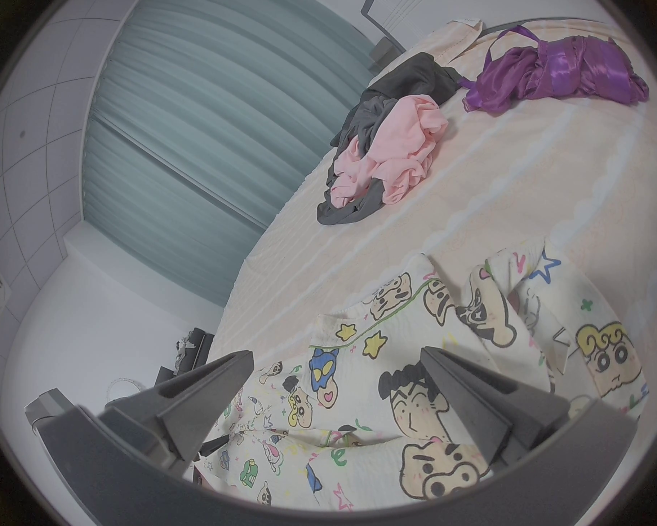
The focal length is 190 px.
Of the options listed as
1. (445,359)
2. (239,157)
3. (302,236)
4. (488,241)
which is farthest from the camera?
(239,157)

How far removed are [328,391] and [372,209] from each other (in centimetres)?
24.8

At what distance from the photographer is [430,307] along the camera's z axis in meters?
0.122

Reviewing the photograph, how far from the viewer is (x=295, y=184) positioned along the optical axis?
4.840ft

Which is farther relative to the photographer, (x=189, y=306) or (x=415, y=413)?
(x=189, y=306)

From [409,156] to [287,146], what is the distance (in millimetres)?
1379

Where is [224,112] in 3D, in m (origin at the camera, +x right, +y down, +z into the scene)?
(-0.803, -1.144, 1.059)

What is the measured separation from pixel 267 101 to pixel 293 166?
1.789 ft

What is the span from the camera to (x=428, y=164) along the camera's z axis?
0.729 feet

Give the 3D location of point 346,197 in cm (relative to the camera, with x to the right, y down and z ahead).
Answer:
(3.4, -12.3, 33.7)

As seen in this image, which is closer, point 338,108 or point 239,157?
point 338,108

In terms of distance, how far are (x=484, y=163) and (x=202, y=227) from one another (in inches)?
81.92

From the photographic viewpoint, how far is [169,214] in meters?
1.495

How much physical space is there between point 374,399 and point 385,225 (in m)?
0.204

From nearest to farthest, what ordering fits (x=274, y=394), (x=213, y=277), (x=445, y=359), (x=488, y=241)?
(x=445, y=359) < (x=488, y=241) < (x=274, y=394) < (x=213, y=277)

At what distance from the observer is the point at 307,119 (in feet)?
3.828

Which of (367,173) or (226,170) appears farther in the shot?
(226,170)

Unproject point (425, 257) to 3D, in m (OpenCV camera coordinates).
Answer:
(0.084, -0.004, 0.150)

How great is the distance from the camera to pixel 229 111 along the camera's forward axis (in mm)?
1062

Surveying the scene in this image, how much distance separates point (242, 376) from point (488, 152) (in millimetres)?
296

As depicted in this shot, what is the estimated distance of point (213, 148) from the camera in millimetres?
1223

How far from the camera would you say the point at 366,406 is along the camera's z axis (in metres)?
0.112

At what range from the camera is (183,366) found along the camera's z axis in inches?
65.74
